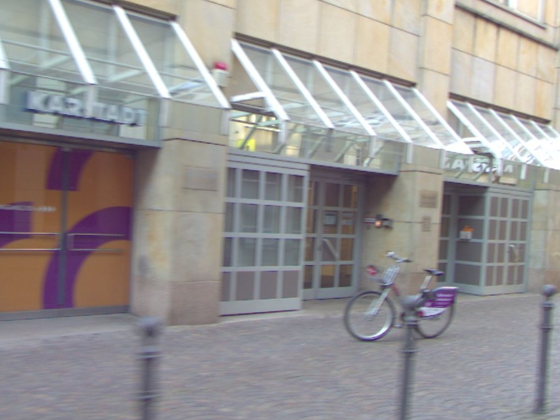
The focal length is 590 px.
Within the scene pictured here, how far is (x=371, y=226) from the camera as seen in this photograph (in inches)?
465

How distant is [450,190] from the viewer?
14293 mm

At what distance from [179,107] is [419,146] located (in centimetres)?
536

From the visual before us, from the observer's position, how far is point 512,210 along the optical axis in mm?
14754

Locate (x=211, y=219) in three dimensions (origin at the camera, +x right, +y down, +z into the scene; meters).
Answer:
(-0.94, 0.12, 8.05)

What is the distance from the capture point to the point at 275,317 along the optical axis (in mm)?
8604

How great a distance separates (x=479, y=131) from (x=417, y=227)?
3137 mm

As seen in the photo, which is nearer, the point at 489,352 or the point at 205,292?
the point at 489,352

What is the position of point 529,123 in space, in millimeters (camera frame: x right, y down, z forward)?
(5473, -1834, 14465)

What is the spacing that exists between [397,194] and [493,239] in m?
3.91

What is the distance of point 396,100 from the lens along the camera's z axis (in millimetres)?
10463

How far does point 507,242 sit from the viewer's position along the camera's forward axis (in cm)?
1450

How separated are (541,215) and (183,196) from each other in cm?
1028

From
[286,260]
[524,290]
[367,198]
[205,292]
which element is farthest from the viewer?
[524,290]

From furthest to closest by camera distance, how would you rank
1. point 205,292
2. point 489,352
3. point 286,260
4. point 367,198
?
point 367,198
point 286,260
point 205,292
point 489,352

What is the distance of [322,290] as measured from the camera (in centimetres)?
1139

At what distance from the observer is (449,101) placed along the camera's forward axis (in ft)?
41.2

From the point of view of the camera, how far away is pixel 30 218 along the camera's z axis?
7308 mm

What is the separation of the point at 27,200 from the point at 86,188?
34.0 inches

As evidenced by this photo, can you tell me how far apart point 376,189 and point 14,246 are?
6972 mm

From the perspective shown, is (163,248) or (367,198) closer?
(163,248)

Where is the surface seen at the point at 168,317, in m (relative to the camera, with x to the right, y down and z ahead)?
(-1.45, 1.35, 7.56)
